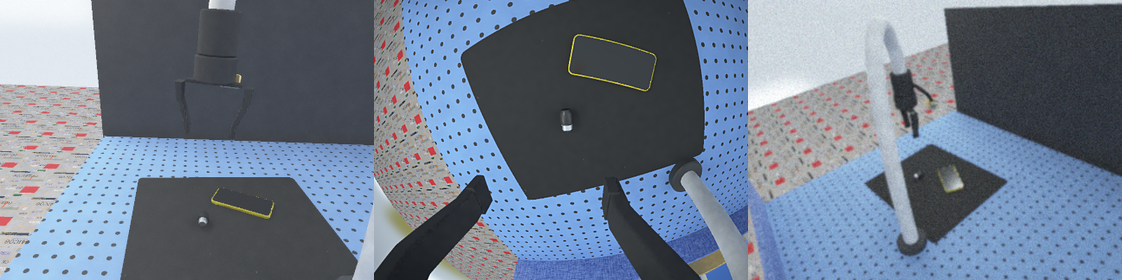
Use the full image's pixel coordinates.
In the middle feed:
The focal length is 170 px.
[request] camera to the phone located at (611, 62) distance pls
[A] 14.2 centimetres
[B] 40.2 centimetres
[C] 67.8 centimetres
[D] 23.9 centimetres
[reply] D
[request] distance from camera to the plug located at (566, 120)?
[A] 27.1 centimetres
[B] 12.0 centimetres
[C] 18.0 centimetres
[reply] A
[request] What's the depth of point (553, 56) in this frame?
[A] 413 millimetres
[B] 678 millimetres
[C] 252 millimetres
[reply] C
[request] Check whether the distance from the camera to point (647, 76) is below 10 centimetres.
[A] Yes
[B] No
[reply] B
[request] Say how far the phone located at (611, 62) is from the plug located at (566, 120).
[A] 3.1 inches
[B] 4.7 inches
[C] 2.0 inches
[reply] B
